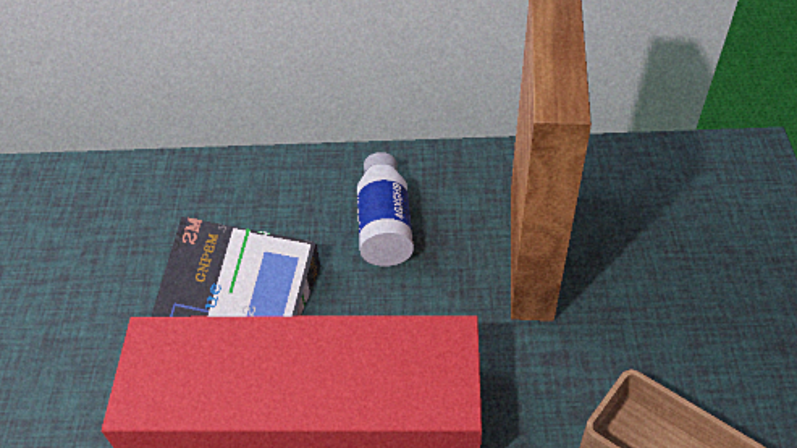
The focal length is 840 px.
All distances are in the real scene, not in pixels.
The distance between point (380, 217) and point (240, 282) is 129 mm.
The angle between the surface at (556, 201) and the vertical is 0 degrees.
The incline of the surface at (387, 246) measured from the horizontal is 90 degrees.
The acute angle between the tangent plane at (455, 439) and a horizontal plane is 89 degrees.
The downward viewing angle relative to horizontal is 50 degrees.
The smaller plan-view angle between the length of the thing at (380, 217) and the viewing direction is 1 degree.
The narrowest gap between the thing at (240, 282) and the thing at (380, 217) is 36 mm.
